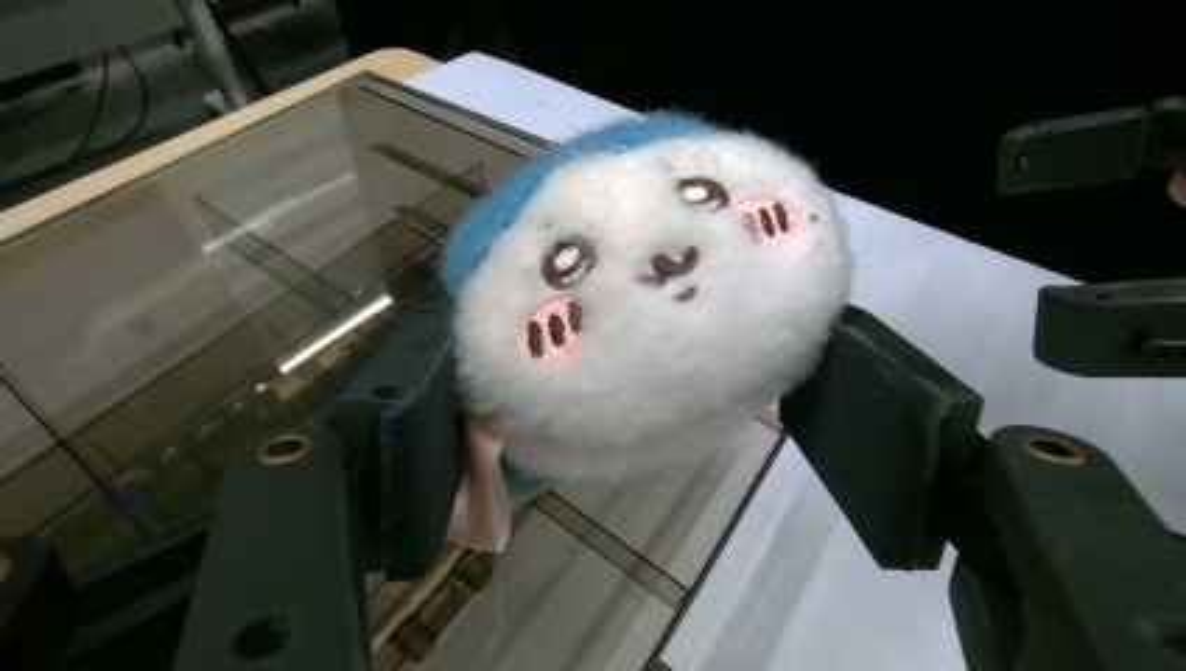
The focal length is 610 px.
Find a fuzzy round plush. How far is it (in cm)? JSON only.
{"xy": [647, 261], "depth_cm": 8.3}
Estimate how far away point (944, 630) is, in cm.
20.4
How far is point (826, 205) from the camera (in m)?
0.091
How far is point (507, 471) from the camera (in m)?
0.092
